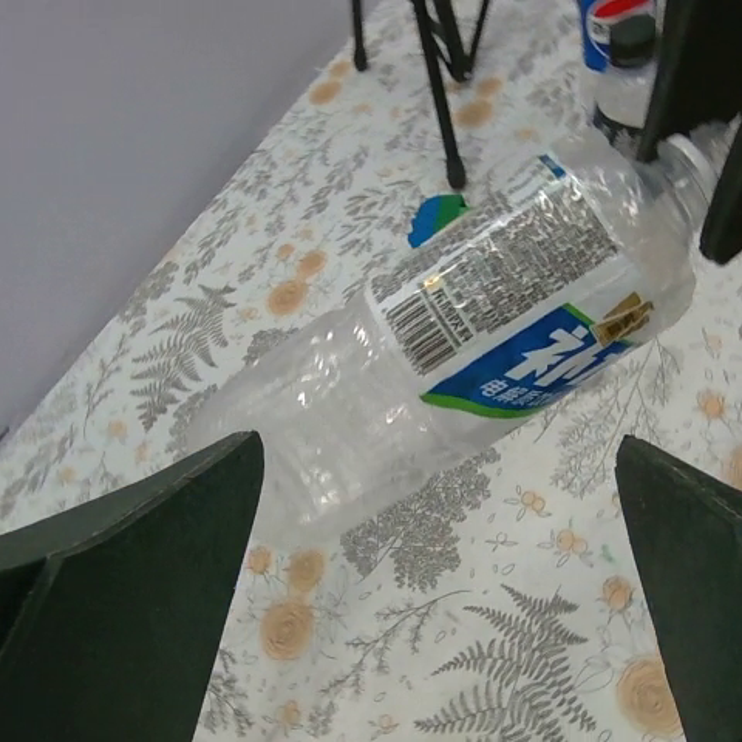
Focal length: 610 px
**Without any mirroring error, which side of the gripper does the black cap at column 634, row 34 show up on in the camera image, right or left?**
Right.

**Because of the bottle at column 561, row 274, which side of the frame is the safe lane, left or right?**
Left.

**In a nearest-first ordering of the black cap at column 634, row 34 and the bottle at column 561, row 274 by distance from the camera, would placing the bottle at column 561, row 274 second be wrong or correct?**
Wrong.

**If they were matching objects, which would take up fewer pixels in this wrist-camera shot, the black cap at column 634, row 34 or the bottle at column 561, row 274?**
The black cap.

